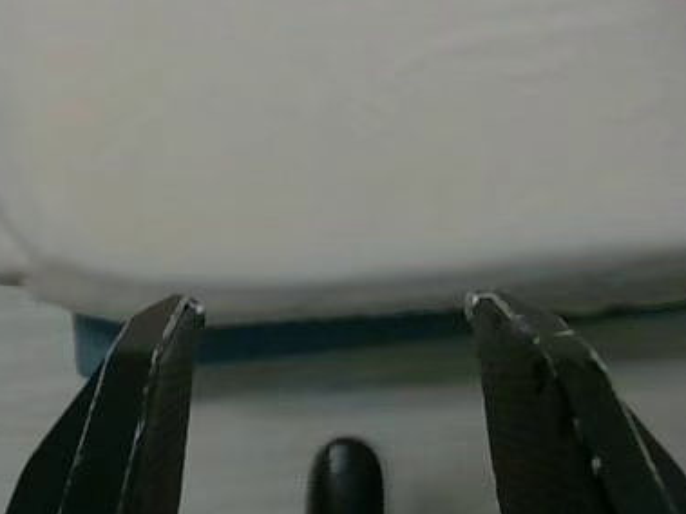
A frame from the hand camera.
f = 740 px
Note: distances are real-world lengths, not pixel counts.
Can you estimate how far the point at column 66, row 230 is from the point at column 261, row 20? Taking depth into account, the point at column 261, row 20 and the point at column 66, row 230 are 126mm apart.
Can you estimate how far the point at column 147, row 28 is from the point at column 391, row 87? Taking depth into account, the point at column 391, row 87 and the point at column 147, row 28 are 111mm apart.
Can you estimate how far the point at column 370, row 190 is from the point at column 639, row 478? Taking depth into account, the point at column 639, row 478 and the point at column 370, row 190 are 248mm apart.
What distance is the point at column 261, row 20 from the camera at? The picture puts the point at column 261, row 20 at a depth of 322mm.
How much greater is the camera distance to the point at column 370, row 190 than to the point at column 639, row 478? Compared with the point at column 639, row 478, the point at column 370, row 190 is farther from the lens by 242mm.
